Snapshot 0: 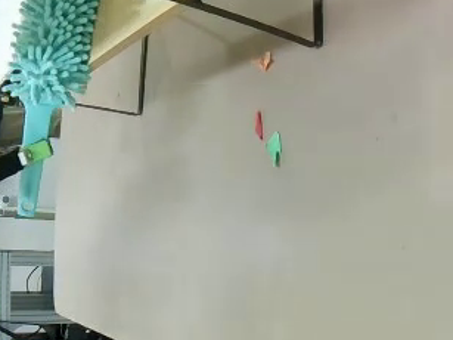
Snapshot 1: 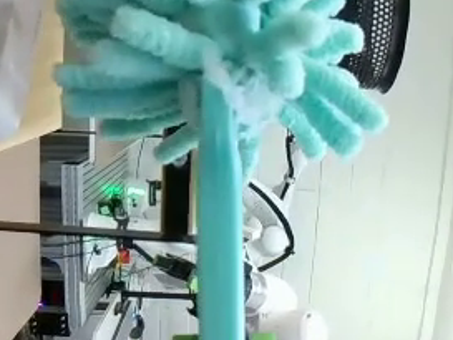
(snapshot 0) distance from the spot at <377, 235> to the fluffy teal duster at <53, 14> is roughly 41.9 centimetres
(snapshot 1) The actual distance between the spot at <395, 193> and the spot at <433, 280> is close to 62.9 centimetres.
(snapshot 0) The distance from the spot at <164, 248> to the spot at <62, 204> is 47.2 centimetres.
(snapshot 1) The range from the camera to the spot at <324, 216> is 364.6 centimetres.
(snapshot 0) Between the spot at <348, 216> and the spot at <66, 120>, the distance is 86.2 centimetres.
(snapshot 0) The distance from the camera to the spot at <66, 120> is 118.4 centimetres.
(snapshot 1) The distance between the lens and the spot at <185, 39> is 11.6 centimetres.
